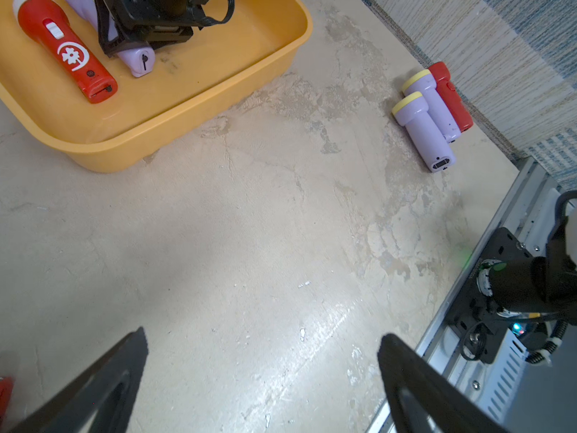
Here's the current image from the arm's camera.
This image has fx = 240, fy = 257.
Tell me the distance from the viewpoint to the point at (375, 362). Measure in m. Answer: 0.290 metres
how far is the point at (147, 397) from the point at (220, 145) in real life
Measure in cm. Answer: 25.9 centimetres
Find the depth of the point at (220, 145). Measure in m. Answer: 0.303 metres
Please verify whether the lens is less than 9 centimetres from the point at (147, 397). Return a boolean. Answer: False
